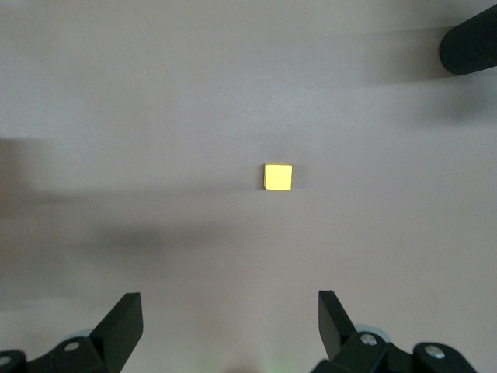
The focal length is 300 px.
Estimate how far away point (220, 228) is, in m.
0.66
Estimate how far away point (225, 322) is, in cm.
69.7
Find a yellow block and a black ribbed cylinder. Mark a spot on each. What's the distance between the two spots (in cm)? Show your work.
Yellow block: pixel (276, 172), depth ≈ 58.9 cm
Black ribbed cylinder: pixel (468, 47), depth ≈ 52.7 cm
Difference in the image plane ≈ 40.0 cm
Depth difference = 58.9 - 52.7 = 6.2 cm
Total distance = sqrt(difference in the image plane^2 + depth difference^2) = sqrt(40.0^2 + 6.2^2) = 40.5 cm
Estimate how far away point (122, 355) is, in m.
0.12
